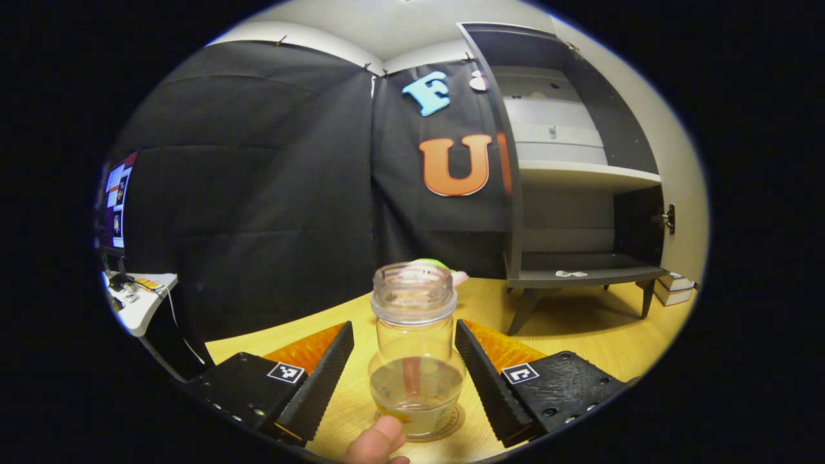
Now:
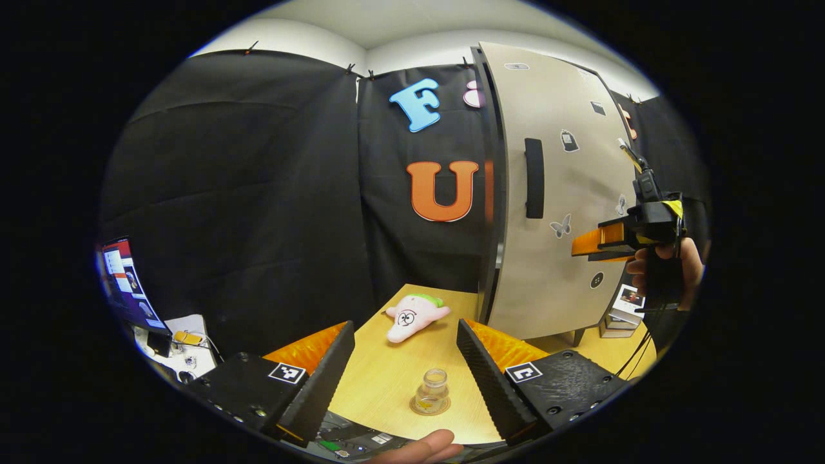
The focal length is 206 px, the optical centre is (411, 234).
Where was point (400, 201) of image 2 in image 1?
[412, 179]
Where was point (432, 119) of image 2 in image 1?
[443, 103]
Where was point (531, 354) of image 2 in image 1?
on the gripper
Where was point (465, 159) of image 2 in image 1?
[477, 133]
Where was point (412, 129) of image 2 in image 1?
[424, 113]
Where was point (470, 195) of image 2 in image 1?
[486, 166]
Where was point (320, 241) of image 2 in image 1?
[321, 214]
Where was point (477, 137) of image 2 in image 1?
[487, 114]
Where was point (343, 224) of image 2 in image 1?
[350, 201]
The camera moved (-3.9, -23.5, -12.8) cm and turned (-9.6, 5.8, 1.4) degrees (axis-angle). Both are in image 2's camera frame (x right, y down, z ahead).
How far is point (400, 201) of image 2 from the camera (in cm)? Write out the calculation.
In image 1: (412, 179)
Lens distortion: too large to triangulate
Depth ≈ 89.7 cm
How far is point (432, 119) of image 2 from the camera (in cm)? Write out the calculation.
In image 1: (443, 103)
Lens distortion: too large to triangulate
Depth ≈ 79.3 cm
